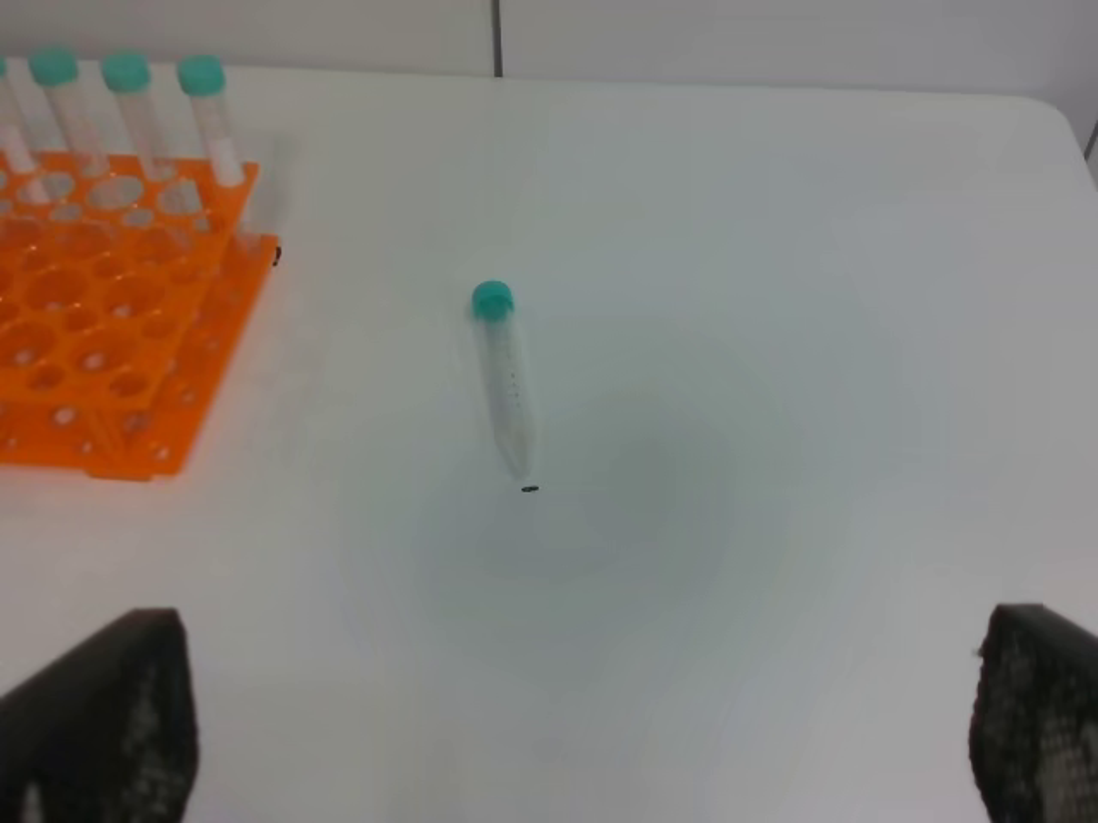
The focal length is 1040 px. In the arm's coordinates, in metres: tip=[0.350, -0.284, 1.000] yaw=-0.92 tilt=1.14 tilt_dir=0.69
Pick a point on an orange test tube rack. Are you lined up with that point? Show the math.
Orange test tube rack: at (103, 326)
Going straight down, the gripper lands: below the image
Offset right in the image ≈ -0.205 m
Offset up in the image ≈ 0.288 m
Image right, in the arm's axes = (cos(yaw), sin(yaw)) = (cos(-0.92), sin(-0.92)) = (0.606, -0.796)
Image up, in the arm's axes = (-sin(yaw), cos(yaw)) = (0.796, 0.606)
Move = offset right × image right + offset up × image up = -0.205 × (0.606, -0.796) + 0.288 × (0.796, 0.606) = (0.105, 0.338) m
New position = tip + move = (0.350, -0.284) + (0.105, 0.338) = (0.455, 0.054) m
Distance to move = √(0.105² + 0.338²) = 0.354 m
Lined up (within 0.02 m)? 0.354 ≥ 0.02, so no
